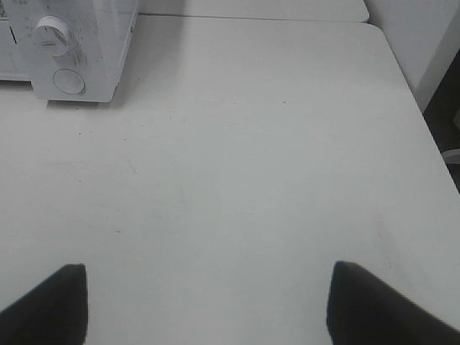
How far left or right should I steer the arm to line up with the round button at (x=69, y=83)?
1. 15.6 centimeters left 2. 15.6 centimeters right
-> 1.
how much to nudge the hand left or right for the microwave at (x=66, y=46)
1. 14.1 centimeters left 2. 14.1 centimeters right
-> 1.
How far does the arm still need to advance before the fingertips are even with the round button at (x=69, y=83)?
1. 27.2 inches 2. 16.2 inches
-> 2.
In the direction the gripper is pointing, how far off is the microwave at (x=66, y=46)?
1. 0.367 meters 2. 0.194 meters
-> 1.
